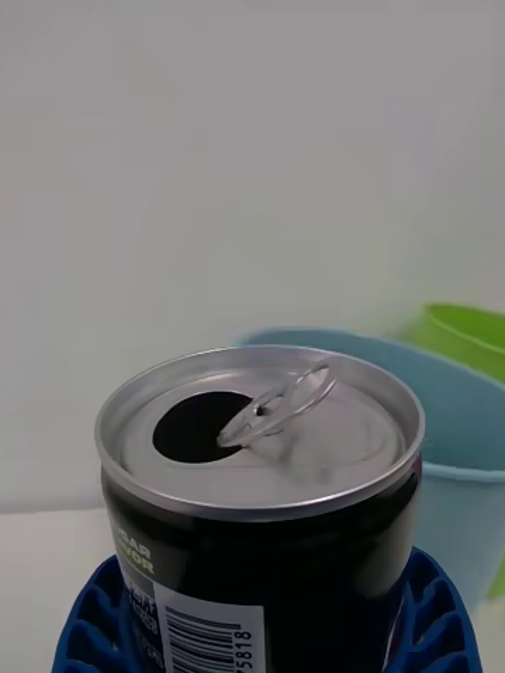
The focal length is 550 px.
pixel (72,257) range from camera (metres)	0.414
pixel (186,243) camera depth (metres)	0.435
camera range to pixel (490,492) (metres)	0.209
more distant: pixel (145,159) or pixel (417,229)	pixel (417,229)
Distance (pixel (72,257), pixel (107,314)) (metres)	0.049
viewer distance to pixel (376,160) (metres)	0.460
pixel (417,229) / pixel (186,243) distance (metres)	0.207
